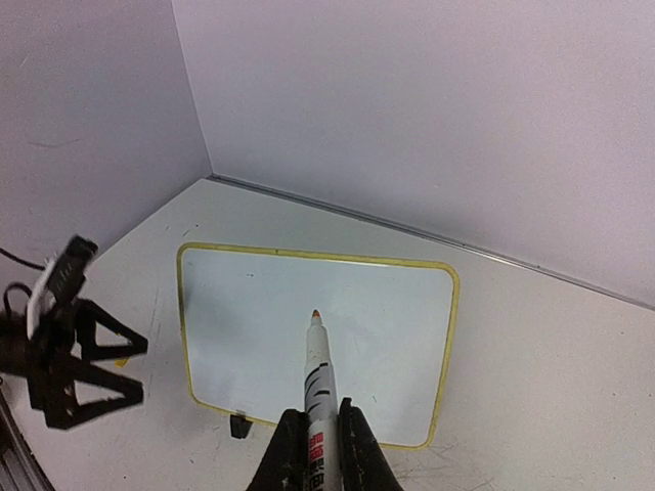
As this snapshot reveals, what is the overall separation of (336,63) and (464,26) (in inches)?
9.34

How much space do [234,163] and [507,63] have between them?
68.5cm

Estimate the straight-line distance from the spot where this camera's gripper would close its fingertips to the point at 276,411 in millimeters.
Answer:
302

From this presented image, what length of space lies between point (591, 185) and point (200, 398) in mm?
644

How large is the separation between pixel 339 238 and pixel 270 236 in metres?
0.135

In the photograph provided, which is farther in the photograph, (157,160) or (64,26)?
(157,160)

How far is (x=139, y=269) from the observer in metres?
0.652

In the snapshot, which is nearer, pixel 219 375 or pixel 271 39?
pixel 219 375

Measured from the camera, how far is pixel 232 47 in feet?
2.162

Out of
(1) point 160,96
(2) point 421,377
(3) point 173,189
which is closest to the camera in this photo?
(2) point 421,377

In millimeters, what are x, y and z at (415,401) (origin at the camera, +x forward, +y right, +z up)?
(328, 96, -159)

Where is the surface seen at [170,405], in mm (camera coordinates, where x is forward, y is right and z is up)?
(424, -207, -220)

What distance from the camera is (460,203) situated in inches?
23.60

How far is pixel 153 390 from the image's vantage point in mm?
443

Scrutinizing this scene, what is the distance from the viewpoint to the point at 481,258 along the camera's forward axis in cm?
58.4

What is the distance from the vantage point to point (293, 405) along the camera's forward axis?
1.158ft

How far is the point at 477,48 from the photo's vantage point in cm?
42.4

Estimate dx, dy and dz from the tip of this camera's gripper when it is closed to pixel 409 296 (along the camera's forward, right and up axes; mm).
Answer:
(222, 80, 5)

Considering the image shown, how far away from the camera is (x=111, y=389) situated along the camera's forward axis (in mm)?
226

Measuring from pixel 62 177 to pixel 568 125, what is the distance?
91.9cm

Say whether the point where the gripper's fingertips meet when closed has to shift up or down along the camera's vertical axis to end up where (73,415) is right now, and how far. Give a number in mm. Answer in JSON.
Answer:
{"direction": "down", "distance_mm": 80}

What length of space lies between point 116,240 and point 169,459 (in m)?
0.570

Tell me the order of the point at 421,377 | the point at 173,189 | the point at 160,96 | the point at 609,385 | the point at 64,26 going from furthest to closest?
the point at 173,189 > the point at 160,96 > the point at 64,26 > the point at 609,385 > the point at 421,377

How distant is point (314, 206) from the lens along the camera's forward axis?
2.497 feet

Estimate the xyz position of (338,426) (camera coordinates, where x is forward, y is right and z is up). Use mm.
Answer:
(87, 5, -49)

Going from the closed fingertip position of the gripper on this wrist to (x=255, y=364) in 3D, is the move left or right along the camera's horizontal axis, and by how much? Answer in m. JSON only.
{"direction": "left", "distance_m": 0.073}

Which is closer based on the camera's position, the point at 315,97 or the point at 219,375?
the point at 219,375
